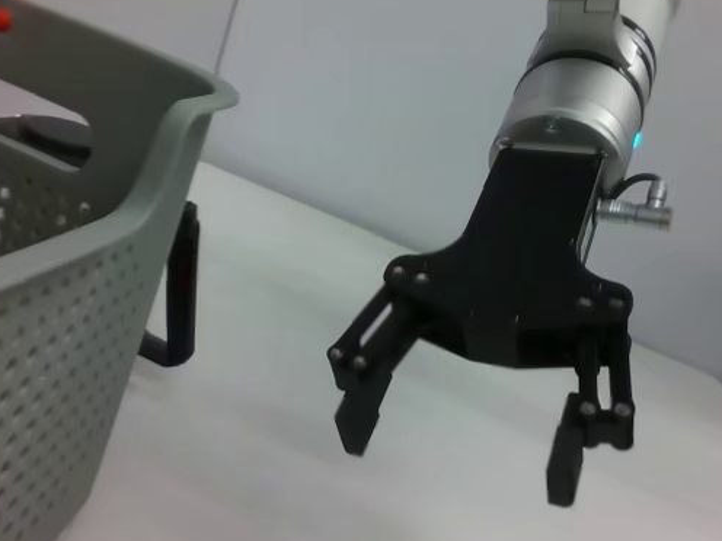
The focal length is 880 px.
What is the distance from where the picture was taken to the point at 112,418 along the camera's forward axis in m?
0.36

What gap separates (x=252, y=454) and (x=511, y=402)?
0.24 metres

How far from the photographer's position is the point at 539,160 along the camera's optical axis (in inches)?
15.38

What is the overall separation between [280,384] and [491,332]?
8.87 inches

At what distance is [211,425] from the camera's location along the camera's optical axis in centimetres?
47.4

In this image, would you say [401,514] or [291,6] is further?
[291,6]

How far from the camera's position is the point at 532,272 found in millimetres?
352

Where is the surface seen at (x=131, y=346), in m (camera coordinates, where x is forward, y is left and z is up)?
(0.343, 0.089, -0.030)

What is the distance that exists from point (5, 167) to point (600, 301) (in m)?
0.26

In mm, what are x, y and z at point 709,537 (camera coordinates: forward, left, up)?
(548, -211, -162)

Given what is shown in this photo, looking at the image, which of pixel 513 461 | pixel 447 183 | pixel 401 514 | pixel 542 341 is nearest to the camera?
pixel 542 341

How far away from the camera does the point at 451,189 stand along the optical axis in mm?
871

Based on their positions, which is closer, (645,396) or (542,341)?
(542,341)

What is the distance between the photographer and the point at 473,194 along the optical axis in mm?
865

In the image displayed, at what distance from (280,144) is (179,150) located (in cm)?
63.6

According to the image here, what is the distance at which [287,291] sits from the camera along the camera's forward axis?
680 mm

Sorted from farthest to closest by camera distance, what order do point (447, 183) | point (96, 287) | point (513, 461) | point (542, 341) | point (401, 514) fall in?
1. point (447, 183)
2. point (513, 461)
3. point (401, 514)
4. point (542, 341)
5. point (96, 287)

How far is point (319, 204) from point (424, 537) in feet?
1.71

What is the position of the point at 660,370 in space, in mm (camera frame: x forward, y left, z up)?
(800, -265, -89)

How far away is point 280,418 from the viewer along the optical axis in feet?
1.65

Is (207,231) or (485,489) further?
(207,231)

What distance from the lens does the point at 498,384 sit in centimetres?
65.2

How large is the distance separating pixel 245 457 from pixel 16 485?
0.587 feet
